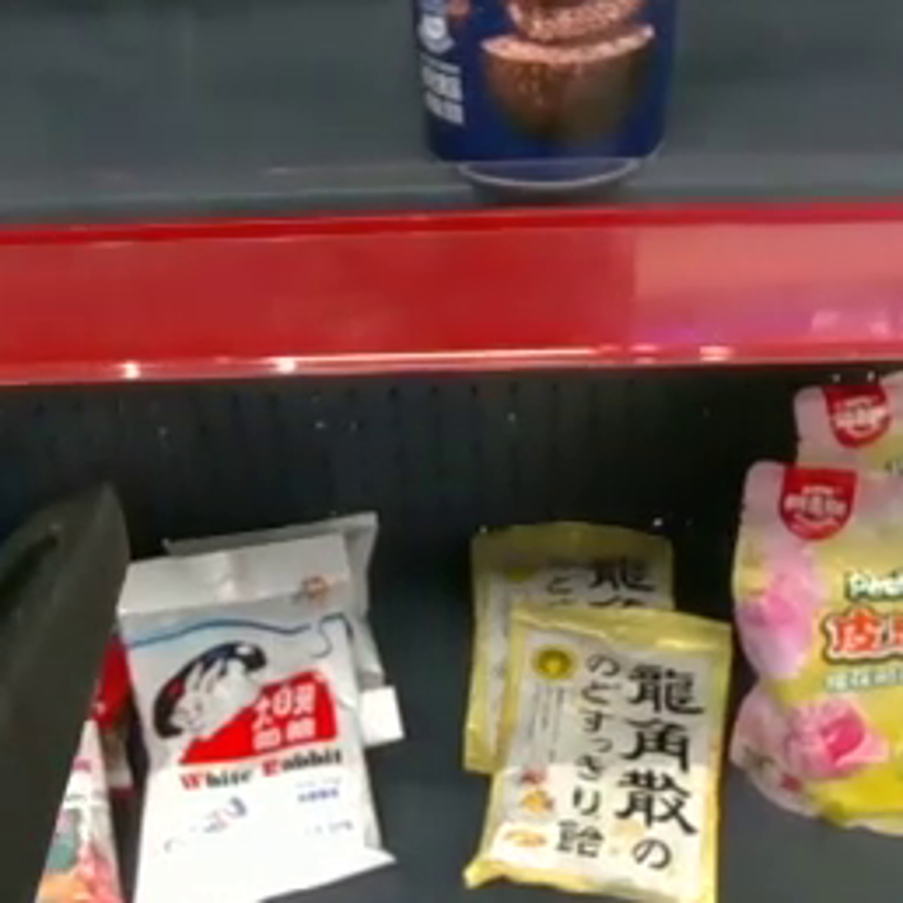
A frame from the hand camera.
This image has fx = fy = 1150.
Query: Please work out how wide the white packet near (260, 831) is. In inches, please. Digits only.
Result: 4.5
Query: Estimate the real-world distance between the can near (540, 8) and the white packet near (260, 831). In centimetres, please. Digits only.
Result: 45.7
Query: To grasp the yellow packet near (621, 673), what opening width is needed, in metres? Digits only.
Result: 0.118
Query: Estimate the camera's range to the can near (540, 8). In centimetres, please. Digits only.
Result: 26.1
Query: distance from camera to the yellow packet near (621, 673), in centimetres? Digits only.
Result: 66.9
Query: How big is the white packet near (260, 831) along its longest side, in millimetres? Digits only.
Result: 203
